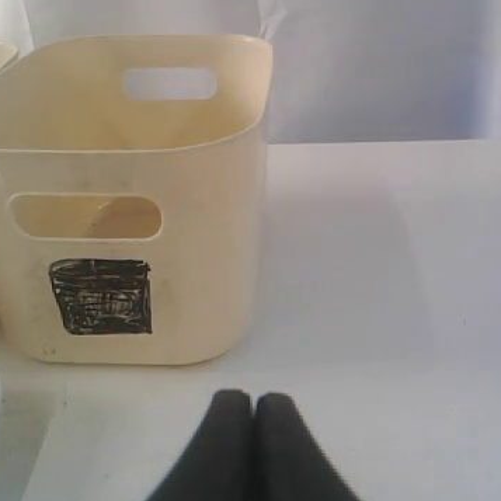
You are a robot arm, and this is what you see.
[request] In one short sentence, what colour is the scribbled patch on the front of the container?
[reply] The scribbled patch is black.
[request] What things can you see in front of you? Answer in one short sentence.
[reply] I can see a plastic bin with handle holes, part of another object at the left edge, a table, a pale backdrop and my dark gripper fingers.
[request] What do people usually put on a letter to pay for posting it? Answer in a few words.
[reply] A postage stamp.
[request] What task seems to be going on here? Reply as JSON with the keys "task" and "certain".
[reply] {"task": "unclear, perhaps putting something into the container or taking something out", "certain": false}
[request] need to line the fingers up with the point at <199, 225>, which way, left or right?
[reply] Left, that's it.
[request] Tell me the distance from the viewpoint to the point at <199, 225>. Give it in millimeters.
[reply] Its depth is about 327 mm.
